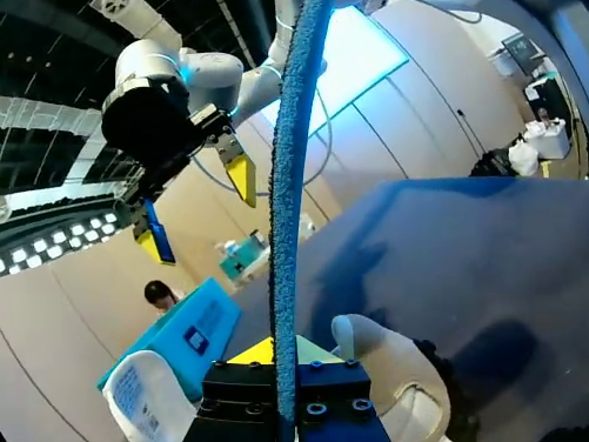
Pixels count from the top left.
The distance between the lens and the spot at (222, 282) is 9 feet.
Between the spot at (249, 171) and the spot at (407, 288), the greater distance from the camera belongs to the spot at (407, 288).
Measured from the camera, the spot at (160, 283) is 5 feet away.
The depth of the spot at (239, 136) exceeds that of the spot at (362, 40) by 3 feet.
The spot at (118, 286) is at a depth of 6 feet.
